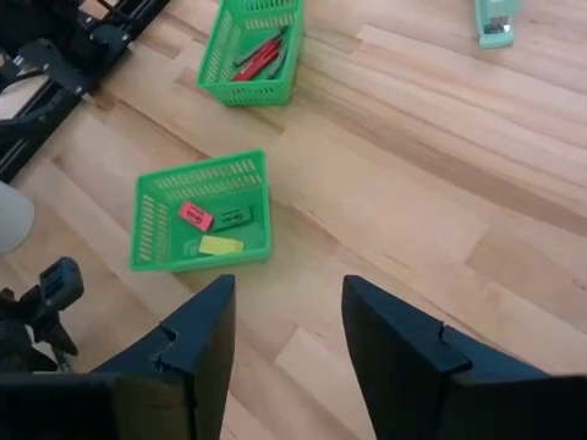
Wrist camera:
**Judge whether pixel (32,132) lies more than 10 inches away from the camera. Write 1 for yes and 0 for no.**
1

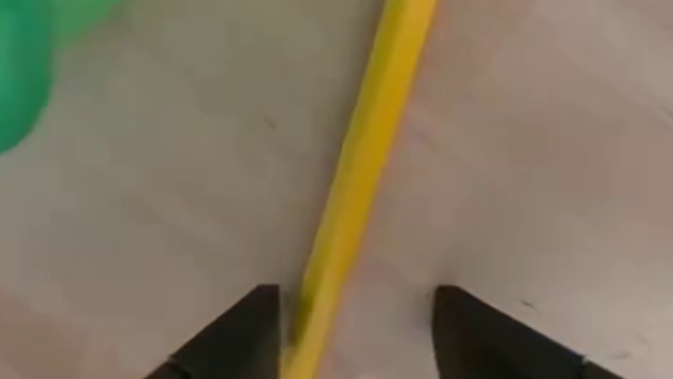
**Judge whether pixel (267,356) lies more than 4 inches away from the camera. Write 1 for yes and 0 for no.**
0

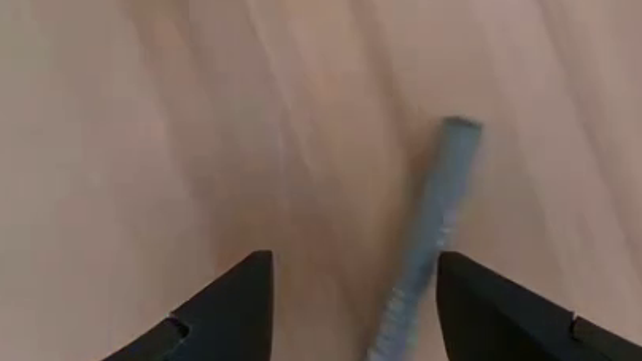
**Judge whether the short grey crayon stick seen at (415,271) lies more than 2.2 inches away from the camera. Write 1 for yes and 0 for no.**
1

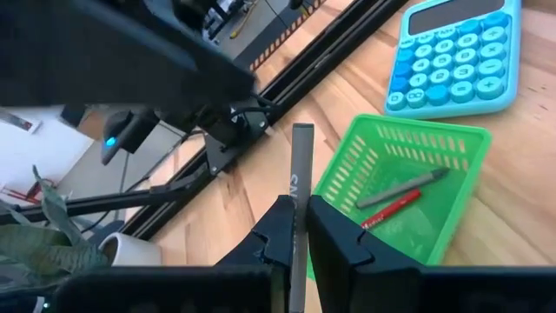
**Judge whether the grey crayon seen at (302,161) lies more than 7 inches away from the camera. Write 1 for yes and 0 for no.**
0

